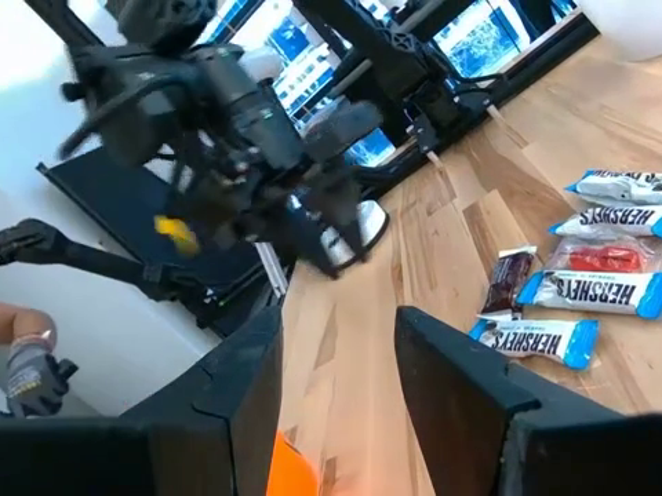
The nearer to the camera, of the spot at (146, 323) and the spot at (426, 134), is the spot at (426, 134).
The spot at (490, 284) and the spot at (191, 138) sit about 26.5 cm from each other.
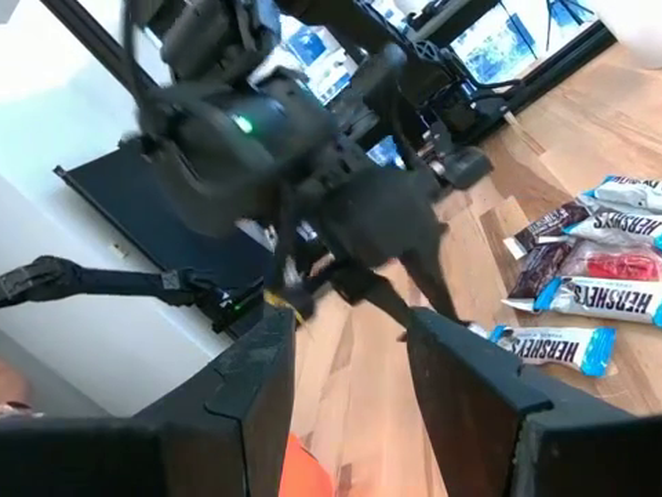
The nearer to the camera, of the spot at (243, 158) and the spot at (570, 242), is the spot at (243, 158).
The spot at (268, 153) and the spot at (486, 282) sit about 27.4 cm from each other.
